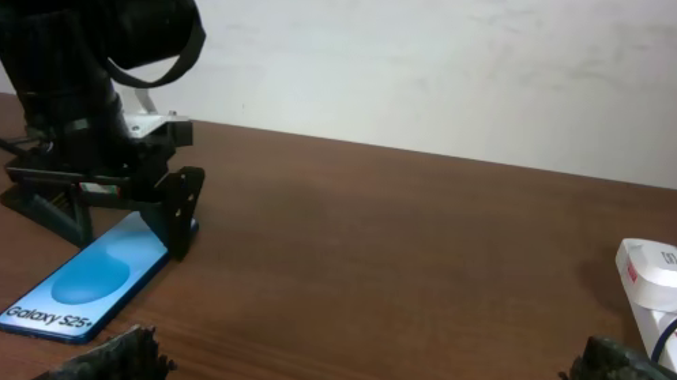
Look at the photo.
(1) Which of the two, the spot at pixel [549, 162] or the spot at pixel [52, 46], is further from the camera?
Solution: the spot at pixel [549, 162]
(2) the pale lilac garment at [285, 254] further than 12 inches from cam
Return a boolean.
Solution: pale lilac garment not visible
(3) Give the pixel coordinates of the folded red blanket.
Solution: not in the image
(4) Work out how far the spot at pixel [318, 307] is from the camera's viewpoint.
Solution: about 13.8 inches
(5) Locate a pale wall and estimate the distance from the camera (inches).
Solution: [485, 44], 21.1 inches
